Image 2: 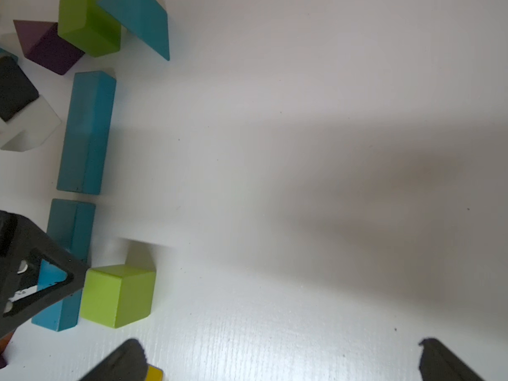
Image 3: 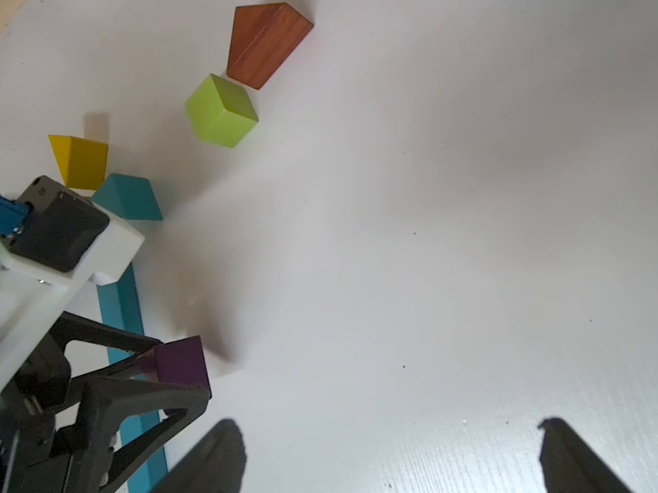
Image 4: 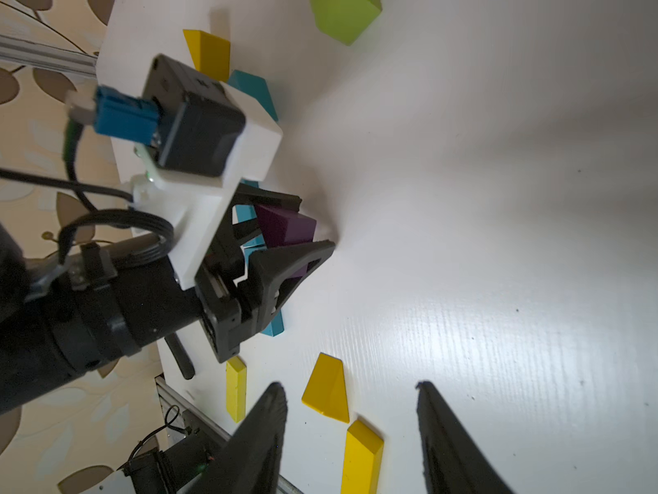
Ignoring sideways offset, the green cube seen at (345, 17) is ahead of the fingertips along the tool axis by 0.15 meters.
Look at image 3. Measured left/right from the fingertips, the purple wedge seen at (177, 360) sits 0.14 meters to the left.
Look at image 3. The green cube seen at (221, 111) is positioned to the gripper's left.
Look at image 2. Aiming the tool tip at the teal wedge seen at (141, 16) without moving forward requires 0.09 meters to the left and 0.11 meters up.
